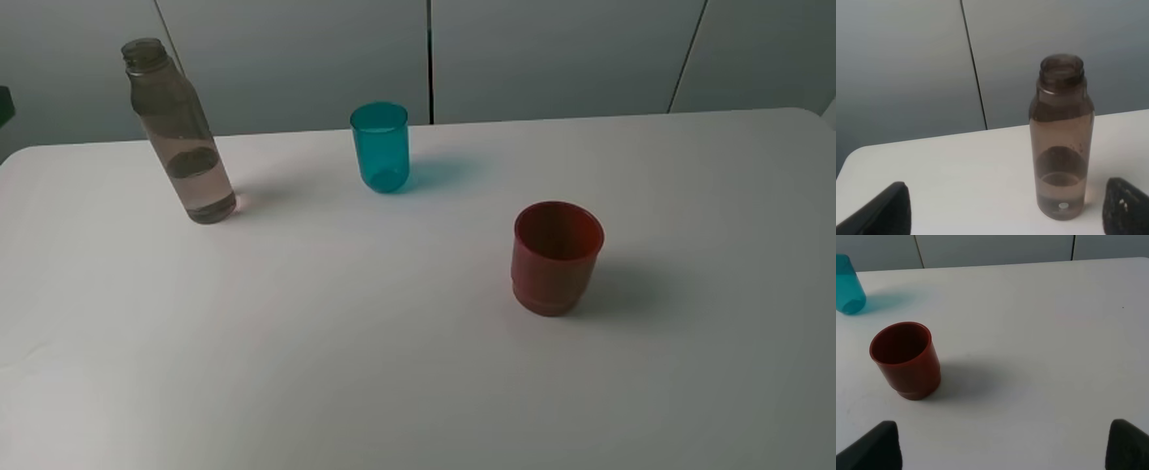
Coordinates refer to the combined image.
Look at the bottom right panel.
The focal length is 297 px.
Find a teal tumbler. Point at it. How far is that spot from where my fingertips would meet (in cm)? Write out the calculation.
Where the fingertips would meet: at (999, 427), depth ≈ 12.0 cm
Teal tumbler: at (848, 284), depth ≈ 48.6 cm
Ahead = object depth - fingertip depth = 48.6 - 12.0 = 36.6 cm
Right of the fingertips ≈ -23.7 cm
Down from the fingertips ≈ -14.1 cm
Total distance = sqrt(ahead^2 + right^2 + down^2) = sqrt(36.6^2 + (-23.7)^2 + (-14.1)^2) = 45.8 cm
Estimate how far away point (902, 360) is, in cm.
38.3
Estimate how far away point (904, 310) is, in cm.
51.5
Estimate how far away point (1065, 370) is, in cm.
40.0
